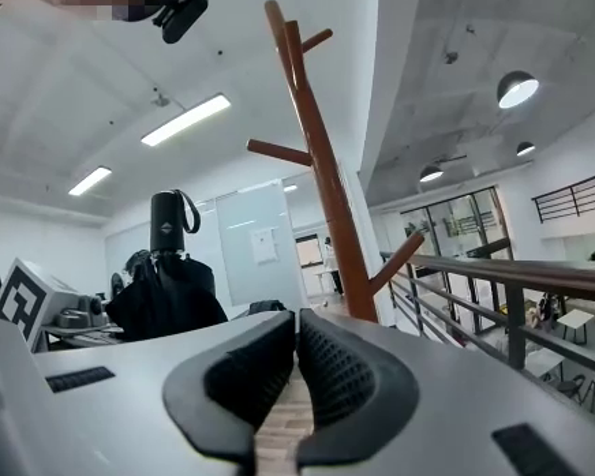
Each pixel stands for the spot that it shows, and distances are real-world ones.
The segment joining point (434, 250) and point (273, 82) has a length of 5.86 metres.
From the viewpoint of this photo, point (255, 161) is 3.35 metres away.
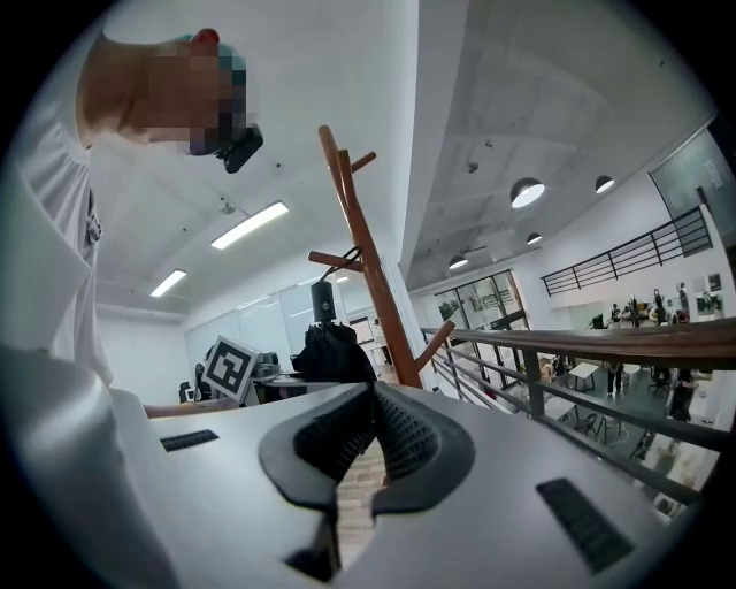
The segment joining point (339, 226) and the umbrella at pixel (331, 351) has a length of 3.67 metres.
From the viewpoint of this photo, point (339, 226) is 3.50 metres away.
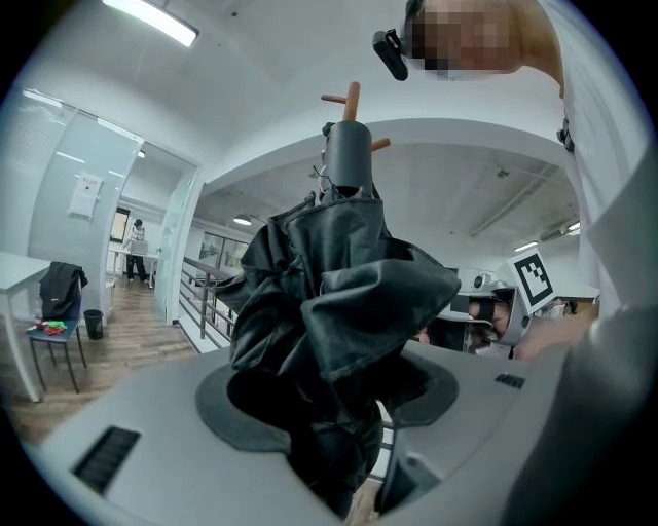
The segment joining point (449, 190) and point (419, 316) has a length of 4.22 metres.
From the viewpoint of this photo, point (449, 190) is 2.84 metres away.
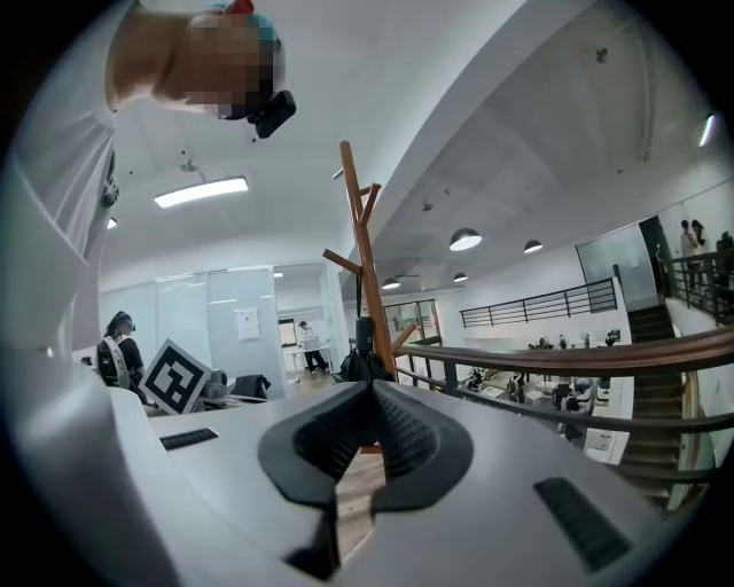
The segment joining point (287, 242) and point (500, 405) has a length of 3.56 metres.
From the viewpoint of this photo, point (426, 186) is 2.85 metres away.
